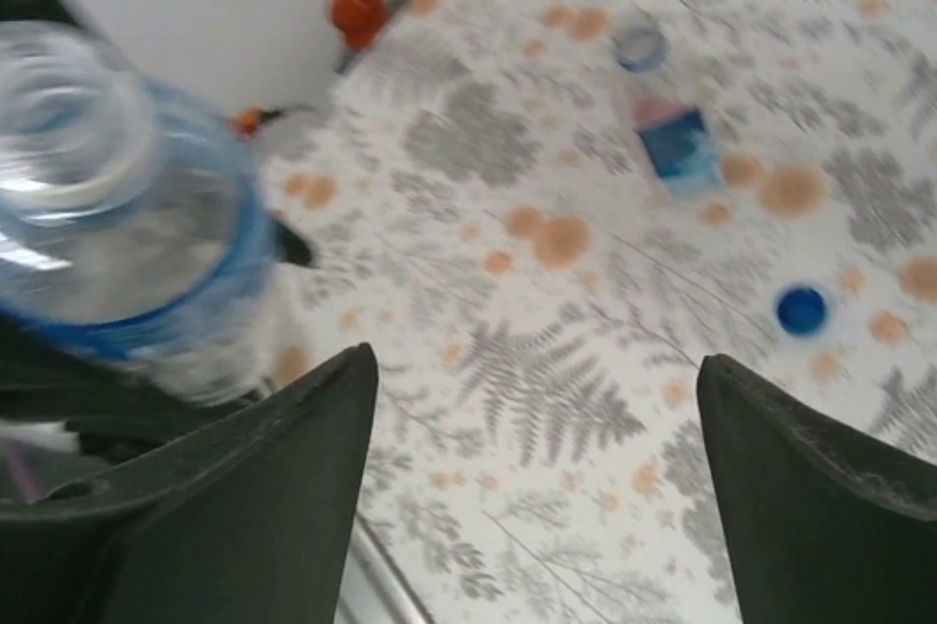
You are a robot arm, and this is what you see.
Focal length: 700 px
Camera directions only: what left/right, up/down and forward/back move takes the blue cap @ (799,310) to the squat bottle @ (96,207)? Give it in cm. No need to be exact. left by 25; up by 4; back by 30
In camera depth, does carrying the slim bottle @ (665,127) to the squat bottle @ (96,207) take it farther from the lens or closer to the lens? closer
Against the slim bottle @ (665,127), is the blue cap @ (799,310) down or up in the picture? down
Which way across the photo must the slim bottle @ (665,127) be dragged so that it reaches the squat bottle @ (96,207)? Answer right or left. left
